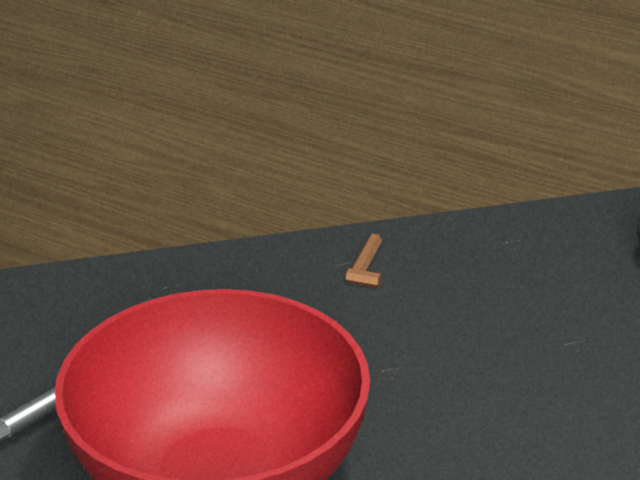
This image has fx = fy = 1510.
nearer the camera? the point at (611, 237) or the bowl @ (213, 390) the bowl @ (213, 390)
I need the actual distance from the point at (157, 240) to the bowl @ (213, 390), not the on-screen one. 237.4 cm
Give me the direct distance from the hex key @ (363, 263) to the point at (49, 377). 16.8 cm
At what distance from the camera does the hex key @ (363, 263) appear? 75.8 cm
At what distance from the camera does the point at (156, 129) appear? 340.7 cm
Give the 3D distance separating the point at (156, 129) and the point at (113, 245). 47.7 cm
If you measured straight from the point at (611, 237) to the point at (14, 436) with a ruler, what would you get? 32.4 cm
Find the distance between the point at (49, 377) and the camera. 69.2 cm
